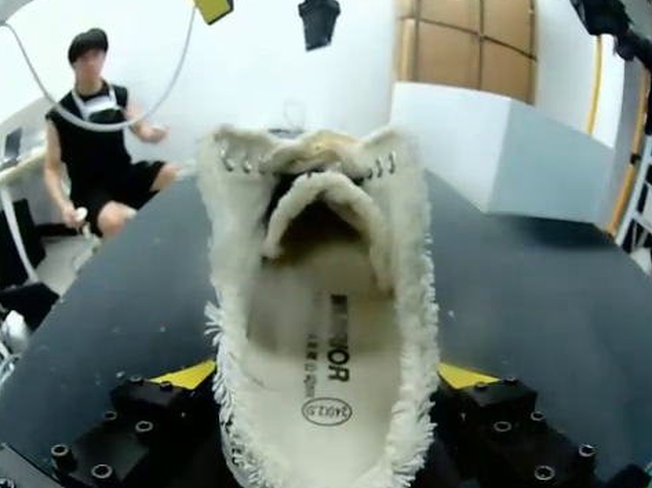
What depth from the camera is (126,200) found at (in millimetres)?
1152

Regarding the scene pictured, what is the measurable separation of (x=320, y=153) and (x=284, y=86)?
137.4cm

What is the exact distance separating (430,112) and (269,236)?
40.8 cm

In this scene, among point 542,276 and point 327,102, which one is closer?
point 542,276

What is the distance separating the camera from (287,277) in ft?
0.464

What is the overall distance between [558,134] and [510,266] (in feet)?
0.707

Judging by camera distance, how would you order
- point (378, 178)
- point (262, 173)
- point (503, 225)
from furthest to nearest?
1. point (503, 225)
2. point (262, 173)
3. point (378, 178)

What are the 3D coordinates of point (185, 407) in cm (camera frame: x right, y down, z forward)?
(-4.1, 4.7, 6.8)

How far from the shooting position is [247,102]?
134.1 cm

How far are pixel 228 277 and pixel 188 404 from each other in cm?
4.3

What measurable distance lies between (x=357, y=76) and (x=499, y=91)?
74.0cm

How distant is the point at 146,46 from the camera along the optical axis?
1.101 m

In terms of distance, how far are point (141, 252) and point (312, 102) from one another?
1.355m

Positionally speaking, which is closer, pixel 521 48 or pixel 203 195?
pixel 203 195

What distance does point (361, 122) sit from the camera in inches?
55.16

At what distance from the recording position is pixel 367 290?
13.9cm

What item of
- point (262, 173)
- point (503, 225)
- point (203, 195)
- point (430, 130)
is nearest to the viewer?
point (203, 195)

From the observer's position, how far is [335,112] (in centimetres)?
137.6

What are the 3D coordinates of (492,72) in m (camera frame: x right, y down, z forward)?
(0.838, -0.882, 1.113)

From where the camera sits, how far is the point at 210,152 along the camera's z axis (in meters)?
0.100

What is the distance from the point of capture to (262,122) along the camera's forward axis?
55.02 inches

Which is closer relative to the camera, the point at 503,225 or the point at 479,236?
the point at 479,236

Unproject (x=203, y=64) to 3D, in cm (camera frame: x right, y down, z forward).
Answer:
(-62.8, -94.1, 120.8)
